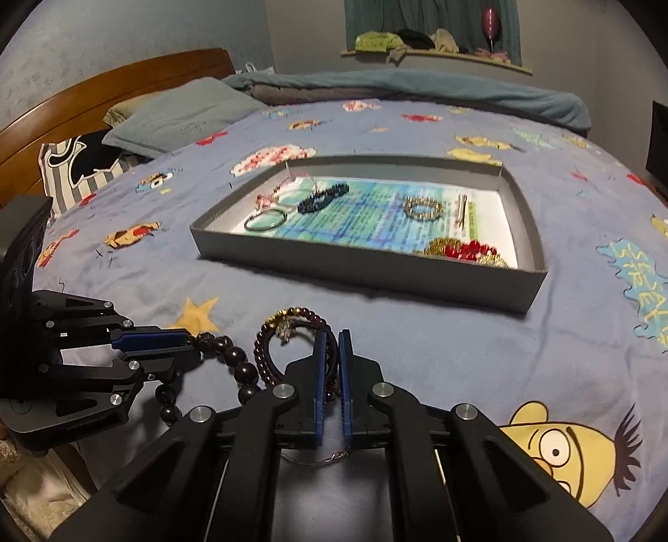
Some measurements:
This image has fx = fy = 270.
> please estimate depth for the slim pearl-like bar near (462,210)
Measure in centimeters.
About 24.0 cm
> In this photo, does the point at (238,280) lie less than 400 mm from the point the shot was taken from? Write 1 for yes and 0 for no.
1
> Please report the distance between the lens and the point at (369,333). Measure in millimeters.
About 152 mm
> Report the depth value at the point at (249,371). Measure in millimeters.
About 139 mm
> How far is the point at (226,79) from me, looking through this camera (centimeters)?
About 115.5 cm
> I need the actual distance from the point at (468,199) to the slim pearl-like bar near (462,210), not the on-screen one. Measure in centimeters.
About 3.0 cm
